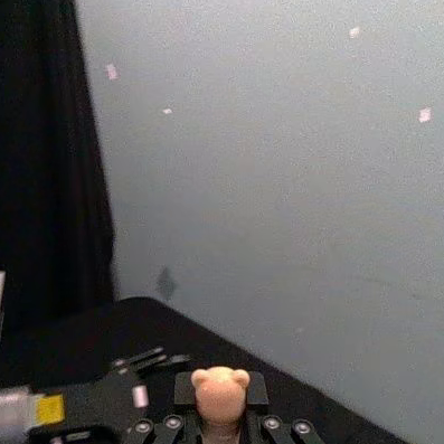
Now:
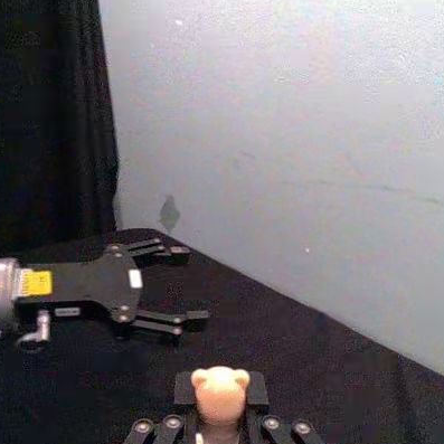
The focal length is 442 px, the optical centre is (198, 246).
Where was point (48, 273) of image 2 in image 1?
[59, 398]
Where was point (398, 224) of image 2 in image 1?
[384, 313]
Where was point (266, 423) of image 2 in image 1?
on the gripper
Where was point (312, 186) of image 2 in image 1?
[302, 271]
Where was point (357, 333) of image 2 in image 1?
[353, 413]
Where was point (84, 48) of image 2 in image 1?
[79, 127]
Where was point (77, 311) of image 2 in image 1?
[87, 434]
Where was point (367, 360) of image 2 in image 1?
out of view
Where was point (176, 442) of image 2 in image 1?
on the gripper
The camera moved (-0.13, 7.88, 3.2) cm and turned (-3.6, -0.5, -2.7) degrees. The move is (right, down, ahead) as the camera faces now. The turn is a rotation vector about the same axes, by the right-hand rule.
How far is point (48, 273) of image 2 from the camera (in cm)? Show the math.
Same point in image 1: (59, 398)
Lens distortion: small
Corrected for the turn = (59, 398) rotated by (3.6, 0.5, 2.7) degrees = (60, 361)
Disparity in y = 361 − 273 = 88 px
Pixels from centre = 361 − 246 = 115 px
Depth = (focal length × move down − pixels from centre × move ahead) / disparity = (442 × 7.88 − 115 × 3.2) / 88 = (3482.96 − 368) / 88 = 3114.96 / 88 = 35.4 cm
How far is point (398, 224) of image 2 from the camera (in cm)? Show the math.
Same point in image 1: (384, 313)
Lens distortion: small
Corrected for the turn = (384, 313) rotated by (3.6, 0.5, 2.7) degrees = (384, 294)
Disparity in y = 294 − 224 = 70 px
Pixels from centre = 294 − 246 = 48 px
Depth = (focal length × move down − pixels from centre × move ahead) / disparity = (442 × 7.88 − 48 × 3.2) / 70 = (3482.96 − 153.6) / 70 = 3329.36 / 70 = 47.6 cm
